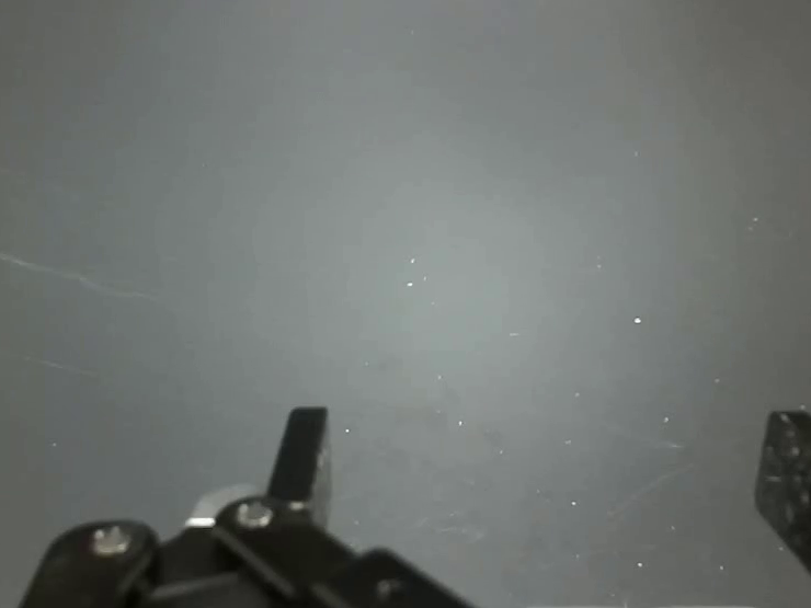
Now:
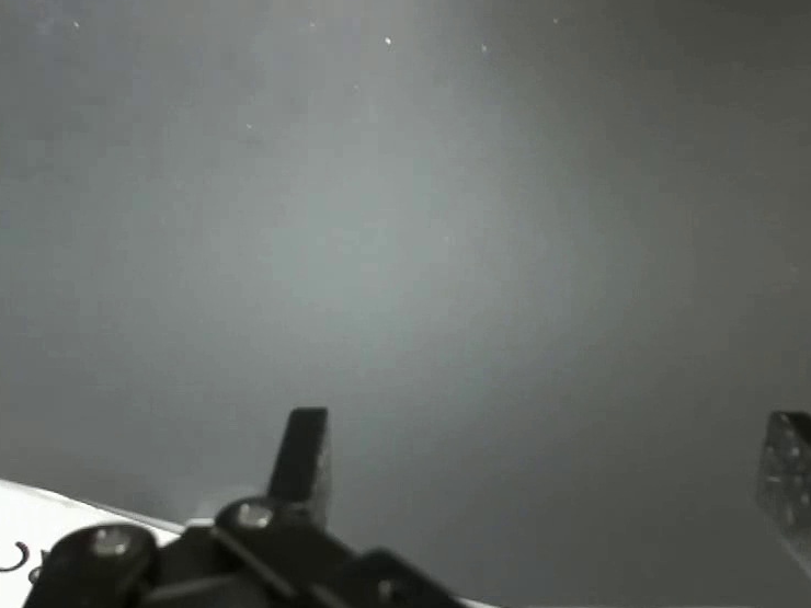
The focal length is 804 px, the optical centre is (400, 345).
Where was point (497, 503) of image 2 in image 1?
out of view
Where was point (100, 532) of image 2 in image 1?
on the gripper
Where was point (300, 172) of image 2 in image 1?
out of view
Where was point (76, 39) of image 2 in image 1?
hidden
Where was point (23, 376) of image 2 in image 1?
out of view
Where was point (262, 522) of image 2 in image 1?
on the gripper
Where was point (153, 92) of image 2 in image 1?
out of view
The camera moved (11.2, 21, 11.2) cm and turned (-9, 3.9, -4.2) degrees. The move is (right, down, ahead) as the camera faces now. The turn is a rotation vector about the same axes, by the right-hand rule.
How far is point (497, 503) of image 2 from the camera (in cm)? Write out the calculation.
In image 1: out of view, so can't triangulate
Depth ≈ 50.7 cm
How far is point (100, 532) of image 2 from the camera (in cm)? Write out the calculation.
In image 1: it moves with the camera, so can't triangulate
Depth ≈ 10.7 cm
